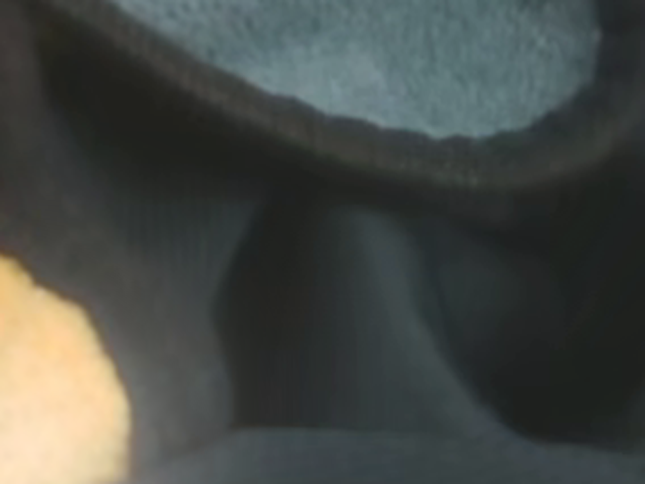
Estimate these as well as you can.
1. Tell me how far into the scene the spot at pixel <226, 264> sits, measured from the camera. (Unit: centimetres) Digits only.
14
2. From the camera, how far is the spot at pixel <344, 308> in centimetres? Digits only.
14
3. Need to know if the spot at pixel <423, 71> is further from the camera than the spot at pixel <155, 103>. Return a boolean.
True
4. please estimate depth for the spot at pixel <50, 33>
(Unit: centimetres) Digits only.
13
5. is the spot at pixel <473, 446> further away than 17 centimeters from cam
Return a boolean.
False
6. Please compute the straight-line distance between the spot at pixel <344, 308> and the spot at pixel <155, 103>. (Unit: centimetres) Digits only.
3
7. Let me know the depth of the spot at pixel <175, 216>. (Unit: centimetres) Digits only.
14
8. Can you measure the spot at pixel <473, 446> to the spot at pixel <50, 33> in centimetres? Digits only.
5
